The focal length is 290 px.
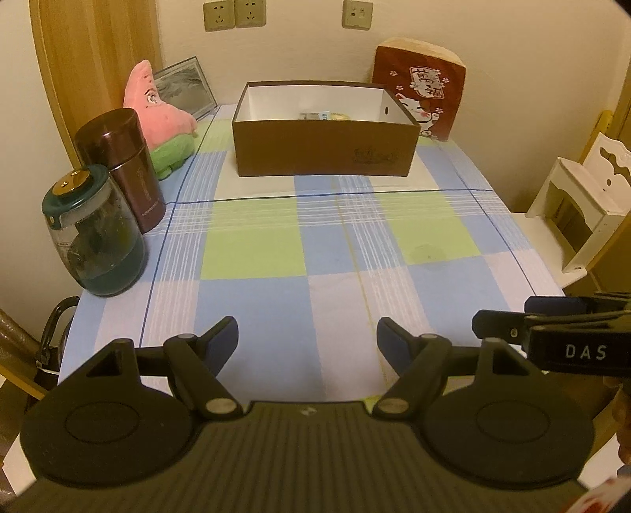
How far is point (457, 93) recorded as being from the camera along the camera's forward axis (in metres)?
0.577

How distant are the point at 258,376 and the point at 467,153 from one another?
1.133 meters

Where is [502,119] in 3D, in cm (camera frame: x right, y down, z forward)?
(77.1, -52.2, 90.1)

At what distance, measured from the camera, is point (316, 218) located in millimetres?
480

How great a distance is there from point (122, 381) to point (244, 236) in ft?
1.297

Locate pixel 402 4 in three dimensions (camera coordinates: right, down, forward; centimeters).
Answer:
(27.0, -70.9, 59.6)

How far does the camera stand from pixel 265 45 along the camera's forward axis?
67.8 cm

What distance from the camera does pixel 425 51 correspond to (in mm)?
555

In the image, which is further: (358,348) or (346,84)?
(346,84)

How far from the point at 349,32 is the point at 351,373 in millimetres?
841

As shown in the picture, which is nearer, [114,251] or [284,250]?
[114,251]

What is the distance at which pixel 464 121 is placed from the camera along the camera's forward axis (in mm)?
911

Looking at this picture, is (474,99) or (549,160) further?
(549,160)

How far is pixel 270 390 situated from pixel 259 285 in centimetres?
14.5

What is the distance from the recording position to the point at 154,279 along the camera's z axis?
0.385 meters

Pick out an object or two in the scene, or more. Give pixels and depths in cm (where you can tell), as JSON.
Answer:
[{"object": "pink starfish plush", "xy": [158, 118], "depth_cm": 46.3}, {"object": "lidded glass jar", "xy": [94, 237]}, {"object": "dark cylindrical canister", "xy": [126, 169], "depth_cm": 35.8}, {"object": "worktop", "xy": [251, 252], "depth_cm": 42.7}, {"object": "open brown cardboard box", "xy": [323, 148], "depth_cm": 51.2}, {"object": "red lucky-cat bag", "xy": [421, 94], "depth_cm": 62.2}]

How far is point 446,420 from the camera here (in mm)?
52

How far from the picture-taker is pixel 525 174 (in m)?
1.122
